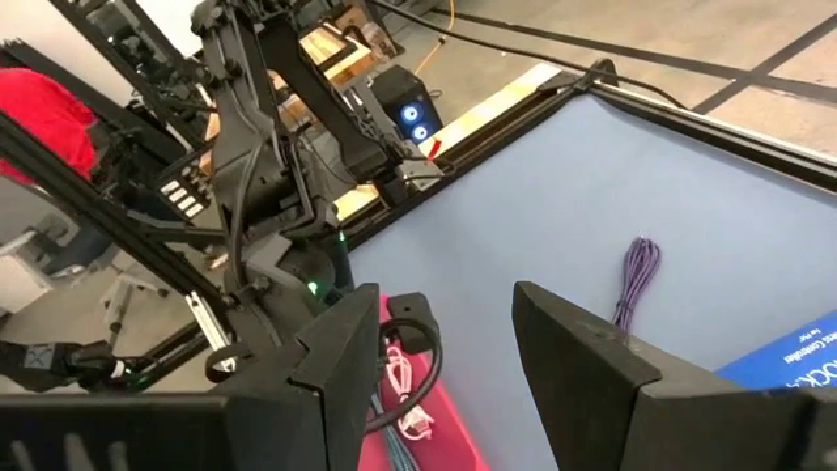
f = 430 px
Along the approach direction, how far is the blue-and-black box at pixel (x=798, y=353) past the fingertips? Answer: About 0.143 m
The blue-and-black box at pixel (x=798, y=353) sideways from the fingers: how far? Answer: 0.249 m right
Along the tool's pointing axis, how far past the tip is the tray at pixel (x=438, y=419)? Answer: About 0.253 m
From the gripper's perspective, how far above or below its aim is the tray at pixel (x=438, y=419)? Answer: 0.287 m down
Looking at the wrist feed, should the fingers be moved up or down to point at the blue-and-black box at pixel (x=798, y=353)? Answer: Down
